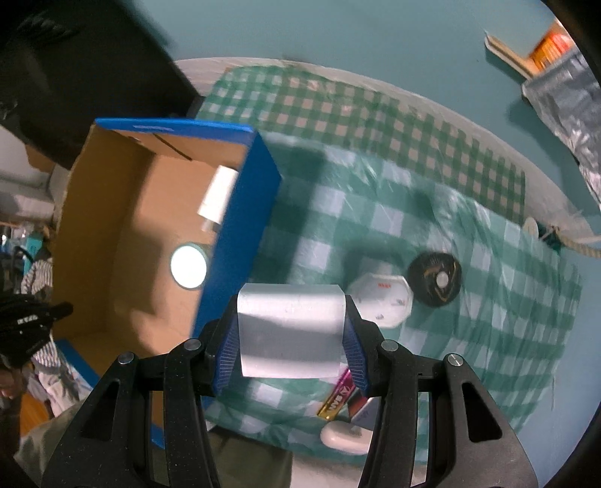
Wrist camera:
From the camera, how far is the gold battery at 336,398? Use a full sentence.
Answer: The depth at the gold battery at 336,398 is 215 mm.
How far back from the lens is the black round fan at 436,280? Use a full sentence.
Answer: Along the camera's viewing axis, the black round fan at 436,280 is 195 mm out.
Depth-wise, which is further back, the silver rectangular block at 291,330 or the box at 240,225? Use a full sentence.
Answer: Of the pair the silver rectangular block at 291,330 and the box at 240,225, the one farther out is the box.
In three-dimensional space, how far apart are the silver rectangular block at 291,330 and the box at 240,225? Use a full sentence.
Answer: The silver rectangular block at 291,330 and the box at 240,225 are 103 mm apart.
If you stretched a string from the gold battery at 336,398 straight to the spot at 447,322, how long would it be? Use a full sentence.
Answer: A string stretched from the gold battery at 336,398 to the spot at 447,322 would measure 154 mm.
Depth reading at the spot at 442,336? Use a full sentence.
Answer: Measured from the camera, the spot at 442,336 is 213 mm away.
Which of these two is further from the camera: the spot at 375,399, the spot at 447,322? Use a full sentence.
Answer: Of the two, the spot at 375,399 and the spot at 447,322, the farther is the spot at 447,322.
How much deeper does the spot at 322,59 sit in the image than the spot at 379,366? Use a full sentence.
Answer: Compared with the spot at 379,366, the spot at 322,59 is farther from the lens by 462 mm.
